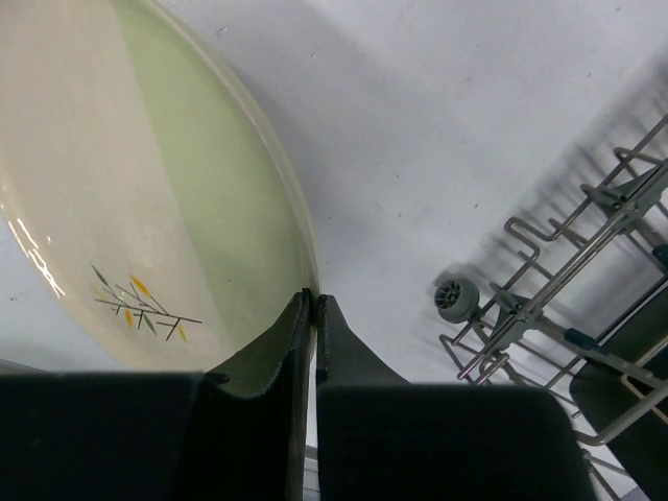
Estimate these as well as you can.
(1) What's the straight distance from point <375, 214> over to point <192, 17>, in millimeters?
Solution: 162
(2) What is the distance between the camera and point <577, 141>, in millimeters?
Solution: 294
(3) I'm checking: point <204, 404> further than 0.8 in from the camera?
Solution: yes
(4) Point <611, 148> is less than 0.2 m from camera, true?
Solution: no
